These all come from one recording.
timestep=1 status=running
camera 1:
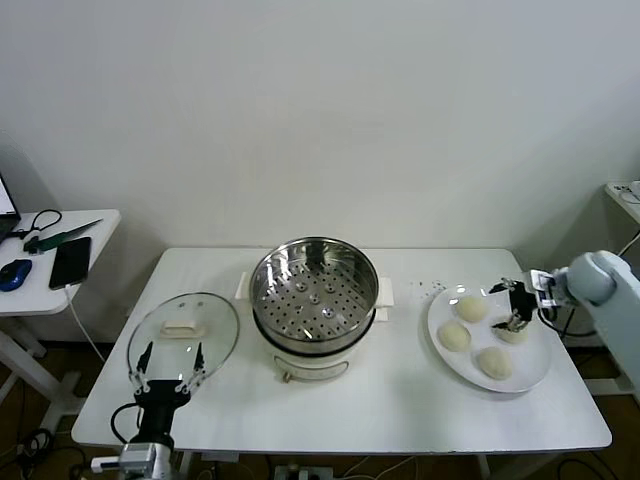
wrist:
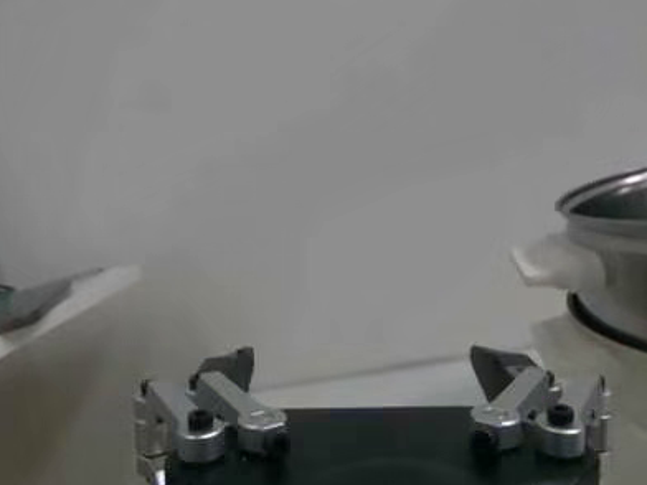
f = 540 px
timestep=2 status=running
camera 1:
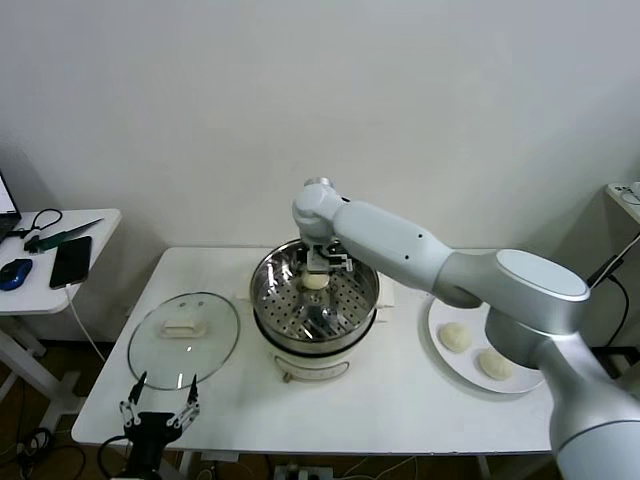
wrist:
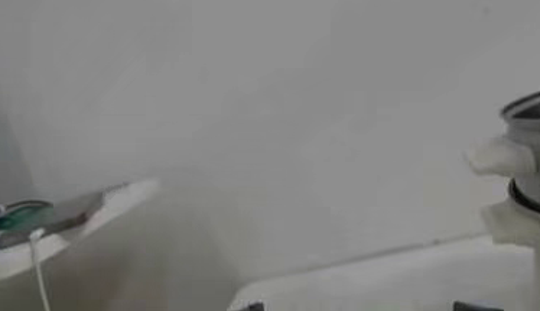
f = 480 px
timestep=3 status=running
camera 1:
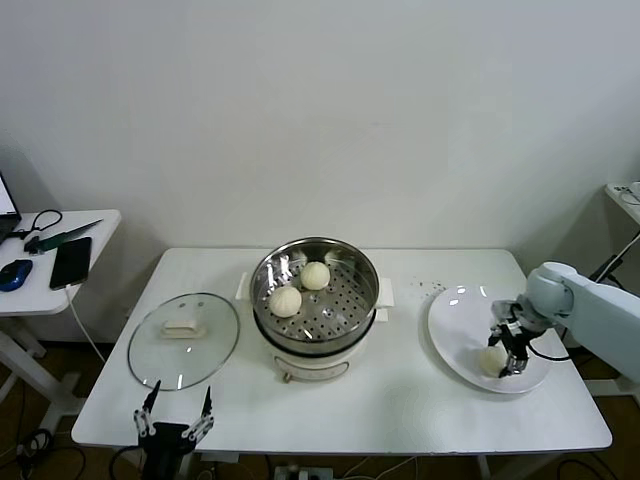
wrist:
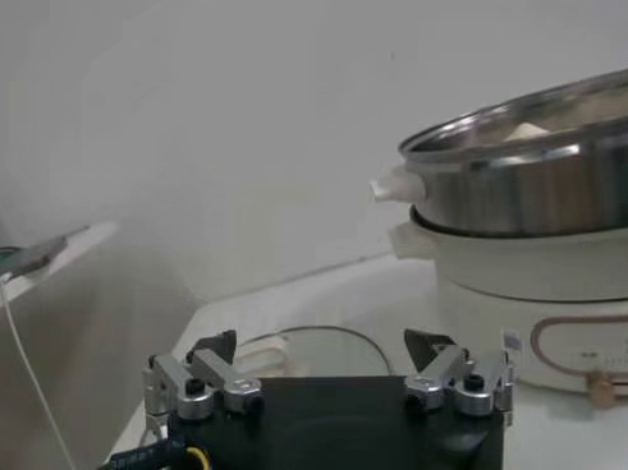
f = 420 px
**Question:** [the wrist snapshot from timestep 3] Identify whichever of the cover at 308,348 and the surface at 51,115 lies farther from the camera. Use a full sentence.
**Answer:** Out of the cover at 308,348 and the surface at 51,115, the one further from the camera is the surface at 51,115.

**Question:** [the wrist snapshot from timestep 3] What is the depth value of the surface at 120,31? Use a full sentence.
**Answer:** The range from the camera to the surface at 120,31 is 0.680 m.

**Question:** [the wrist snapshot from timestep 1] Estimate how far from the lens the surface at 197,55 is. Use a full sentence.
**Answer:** The depth of the surface at 197,55 is 0.692 m.

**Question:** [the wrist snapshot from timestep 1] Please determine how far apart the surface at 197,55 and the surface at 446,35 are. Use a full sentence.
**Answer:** The distance separating the surface at 197,55 and the surface at 446,35 is roughly 0.313 m.

